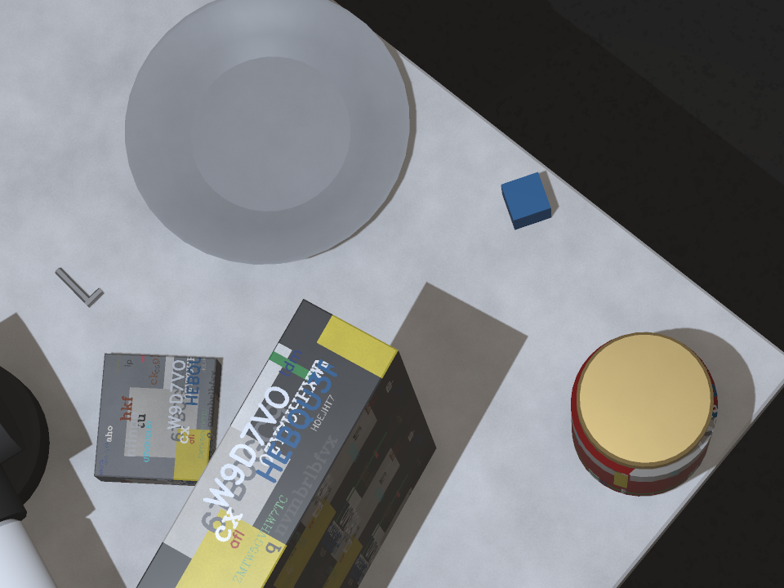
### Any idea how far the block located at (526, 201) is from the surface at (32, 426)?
around 34 cm

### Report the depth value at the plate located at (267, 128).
around 158 cm

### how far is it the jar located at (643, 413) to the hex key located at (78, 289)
around 39 cm

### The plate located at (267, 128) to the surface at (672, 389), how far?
around 34 cm

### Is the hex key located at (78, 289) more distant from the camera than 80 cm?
yes

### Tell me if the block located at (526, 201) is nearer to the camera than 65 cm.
no

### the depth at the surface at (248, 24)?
around 159 cm

